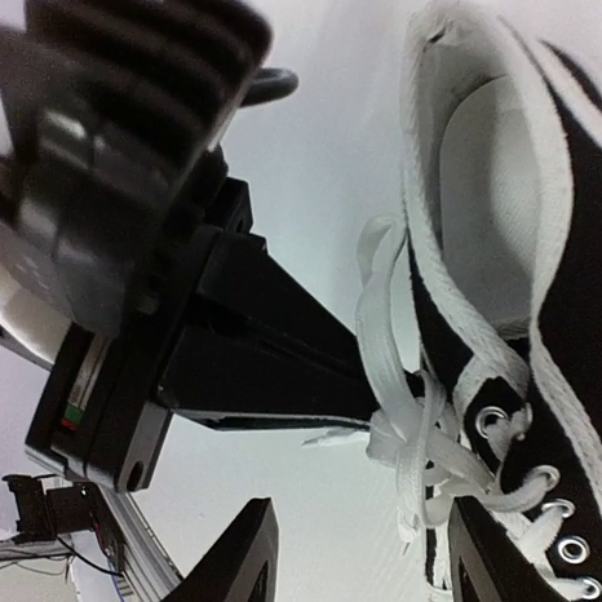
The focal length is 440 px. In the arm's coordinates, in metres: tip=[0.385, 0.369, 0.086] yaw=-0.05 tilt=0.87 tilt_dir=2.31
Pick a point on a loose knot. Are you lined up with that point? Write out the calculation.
Loose knot: at (414, 434)
Where the gripper would land, going straight down: (403, 499)
Offset right in the image ≈ 0.002 m
Offset up in the image ≈ 0.017 m
Image right, in the arm's axes = (cos(yaw), sin(yaw)) = (cos(-0.05), sin(-0.05)) = (0.999, -0.050)
Image up, in the arm's axes = (-sin(yaw), cos(yaw)) = (0.050, 0.999)
Move = offset right × image right + offset up × image up = 0.002 × (0.999, -0.050) + 0.017 × (0.050, 0.999) = (0.003, 0.017) m
Target = tip + move = (0.385, 0.369) + (0.003, 0.017) = (0.388, 0.386) m
Distance to move = √(0.003² + 0.017²) = 0.017 m
Lined up (within 0.02 m)? 0.017 < 0.02, so yes
